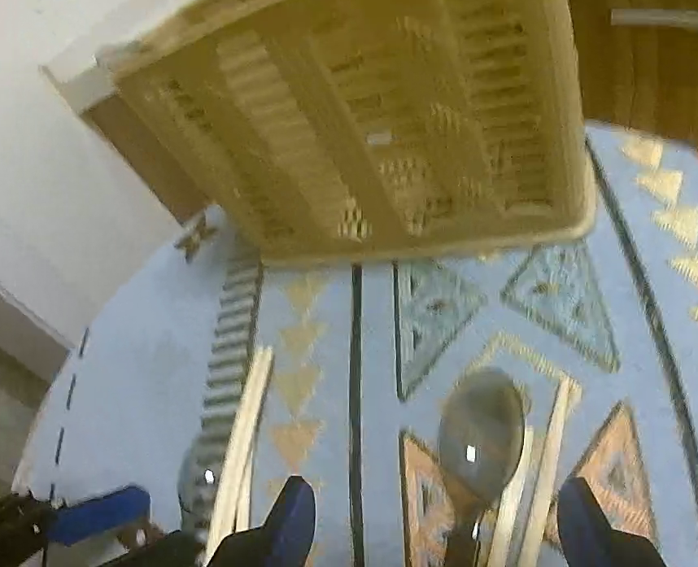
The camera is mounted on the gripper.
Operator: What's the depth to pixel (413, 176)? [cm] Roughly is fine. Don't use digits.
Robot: twenty-one centimetres
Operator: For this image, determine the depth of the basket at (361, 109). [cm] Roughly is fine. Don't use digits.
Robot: eighteen centimetres
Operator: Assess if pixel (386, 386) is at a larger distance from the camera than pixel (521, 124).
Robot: yes
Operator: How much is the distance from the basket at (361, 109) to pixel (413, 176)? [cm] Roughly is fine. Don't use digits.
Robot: four centimetres
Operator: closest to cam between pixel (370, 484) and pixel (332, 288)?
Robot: pixel (370, 484)
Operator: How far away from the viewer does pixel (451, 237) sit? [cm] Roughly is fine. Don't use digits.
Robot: twenty-three centimetres
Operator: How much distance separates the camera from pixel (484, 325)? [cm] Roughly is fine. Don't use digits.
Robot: twenty-one centimetres
